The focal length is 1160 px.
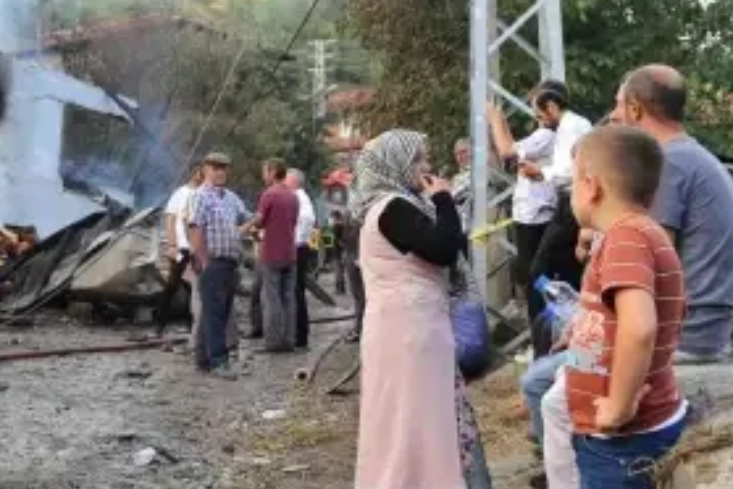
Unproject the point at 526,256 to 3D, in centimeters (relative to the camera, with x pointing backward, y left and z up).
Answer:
(-726, -96, -6)

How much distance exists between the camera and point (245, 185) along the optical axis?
32256 millimetres

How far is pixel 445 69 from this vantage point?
15.4 metres

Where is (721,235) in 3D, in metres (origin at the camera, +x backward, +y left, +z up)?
(-3.94, -1.14, 0.04)

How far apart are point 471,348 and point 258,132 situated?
27.5m

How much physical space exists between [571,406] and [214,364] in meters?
6.95

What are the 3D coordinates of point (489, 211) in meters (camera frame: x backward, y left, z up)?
(-9.76, -1.00, 0.28)

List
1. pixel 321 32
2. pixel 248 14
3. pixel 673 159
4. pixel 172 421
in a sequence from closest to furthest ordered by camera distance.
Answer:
pixel 673 159 → pixel 172 421 → pixel 321 32 → pixel 248 14

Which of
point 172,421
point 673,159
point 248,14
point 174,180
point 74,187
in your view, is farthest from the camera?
point 248,14

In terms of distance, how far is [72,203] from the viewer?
2065 centimetres

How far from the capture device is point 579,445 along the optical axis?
9.88ft

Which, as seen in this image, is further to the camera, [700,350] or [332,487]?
[332,487]

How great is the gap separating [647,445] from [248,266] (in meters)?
13.6

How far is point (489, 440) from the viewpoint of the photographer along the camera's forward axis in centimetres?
702

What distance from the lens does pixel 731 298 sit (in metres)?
3.99

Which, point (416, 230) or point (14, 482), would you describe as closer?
point (416, 230)

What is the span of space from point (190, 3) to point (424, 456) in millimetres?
58969

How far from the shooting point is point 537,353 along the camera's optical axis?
5.83 meters

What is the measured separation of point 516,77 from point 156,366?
22.6ft

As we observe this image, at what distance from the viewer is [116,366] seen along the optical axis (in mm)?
9786

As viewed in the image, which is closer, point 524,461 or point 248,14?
point 524,461

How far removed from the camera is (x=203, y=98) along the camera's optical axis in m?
32.5

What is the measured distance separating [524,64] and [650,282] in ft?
39.9
